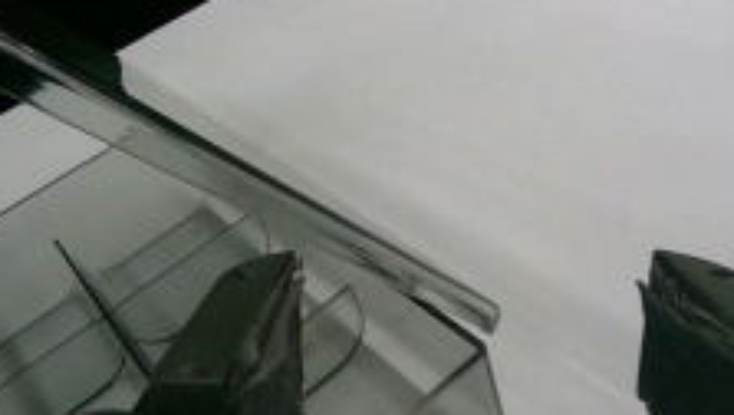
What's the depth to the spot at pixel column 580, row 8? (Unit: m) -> I'd estimate 0.339 m.
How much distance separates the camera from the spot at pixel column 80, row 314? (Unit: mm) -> About 274 mm.
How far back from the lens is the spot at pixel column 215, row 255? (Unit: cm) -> Somewhere near 27.5 cm.
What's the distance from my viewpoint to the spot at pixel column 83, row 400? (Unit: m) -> Approximately 0.236 m.
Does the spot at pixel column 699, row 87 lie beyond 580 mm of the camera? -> no
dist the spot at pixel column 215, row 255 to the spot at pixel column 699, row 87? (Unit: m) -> Looks like 0.195 m.
